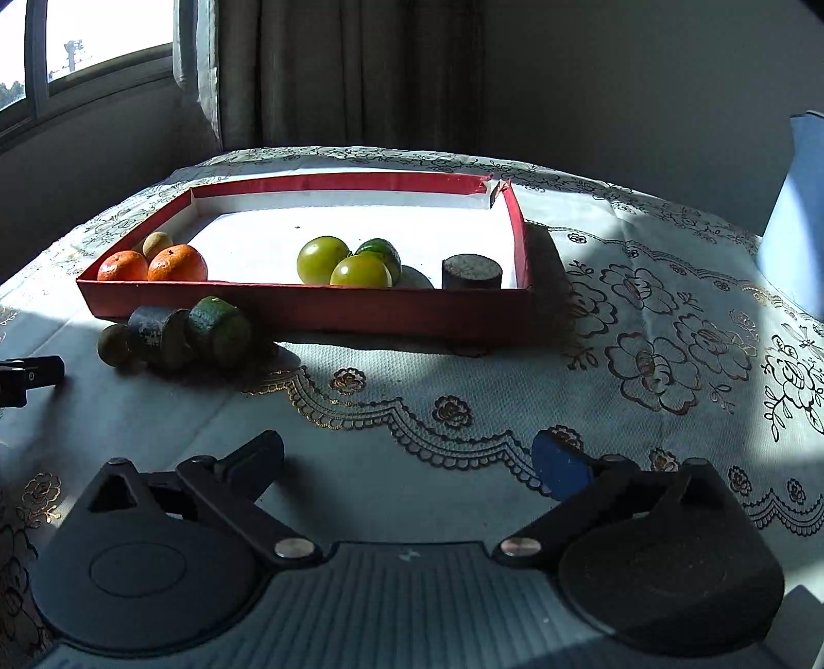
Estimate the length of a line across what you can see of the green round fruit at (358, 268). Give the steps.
Physical span ≈ 3.0 cm
Opposite edges: (334, 268), (388, 270)
Span in the image = √((388 - 334)² + (270 - 268)²) = 54 px
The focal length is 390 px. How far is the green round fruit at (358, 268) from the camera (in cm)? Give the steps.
Depth = focal length × physical span / span in the image = 390 × 3.0 / 54 = 21.7 cm
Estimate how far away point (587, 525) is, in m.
0.061
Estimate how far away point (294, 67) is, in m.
0.634
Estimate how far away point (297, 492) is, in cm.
13.9
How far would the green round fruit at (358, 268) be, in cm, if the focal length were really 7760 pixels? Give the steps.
Depth = focal length × physical span / span in the image = 7760 × 3.0 / 54 = 431.1 cm
